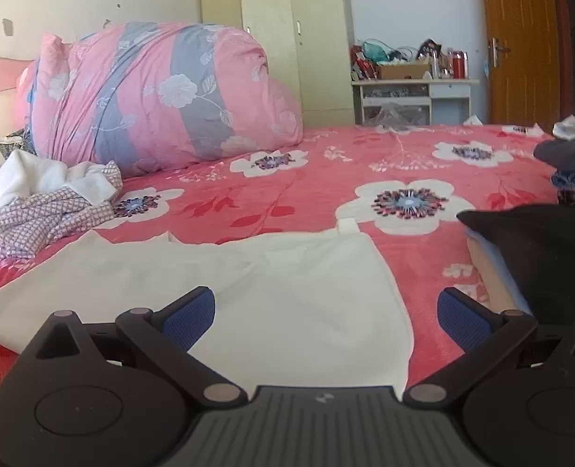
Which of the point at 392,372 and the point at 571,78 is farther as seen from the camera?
the point at 571,78

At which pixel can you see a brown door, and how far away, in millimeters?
[520, 20], 1662 millimeters

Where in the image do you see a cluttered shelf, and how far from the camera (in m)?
(412, 81), 1.975 m

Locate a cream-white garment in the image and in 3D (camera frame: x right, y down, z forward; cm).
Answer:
(272,291), at (-1.6, 5.9, 35.4)

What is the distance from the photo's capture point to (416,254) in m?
0.42

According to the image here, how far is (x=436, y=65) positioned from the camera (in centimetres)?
195.4

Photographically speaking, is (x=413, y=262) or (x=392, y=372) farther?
(x=413, y=262)

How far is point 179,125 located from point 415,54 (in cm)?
203.3

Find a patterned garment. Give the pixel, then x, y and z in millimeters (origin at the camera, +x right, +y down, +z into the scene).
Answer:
[42, 202], at (-534, -55, 622)

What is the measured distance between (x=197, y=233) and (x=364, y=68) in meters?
2.04

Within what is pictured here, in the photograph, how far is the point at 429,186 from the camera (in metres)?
0.64

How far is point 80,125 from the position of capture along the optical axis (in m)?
0.87

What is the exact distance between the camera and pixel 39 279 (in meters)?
0.41

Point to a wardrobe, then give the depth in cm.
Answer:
(286, 29), 205.7 cm

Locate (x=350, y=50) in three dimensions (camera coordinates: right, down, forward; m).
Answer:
(0.400, -1.221, 2.084)

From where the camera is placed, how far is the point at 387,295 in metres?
0.30

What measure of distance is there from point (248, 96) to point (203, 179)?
304 millimetres

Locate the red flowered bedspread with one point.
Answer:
[319,170]

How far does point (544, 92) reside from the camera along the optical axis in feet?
6.21

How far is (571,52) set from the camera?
1756 mm

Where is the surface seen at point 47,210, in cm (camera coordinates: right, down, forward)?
(-52.0, -4.0, 62.5)

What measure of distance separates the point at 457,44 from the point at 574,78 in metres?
1.10

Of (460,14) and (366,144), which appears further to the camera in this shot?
(460,14)
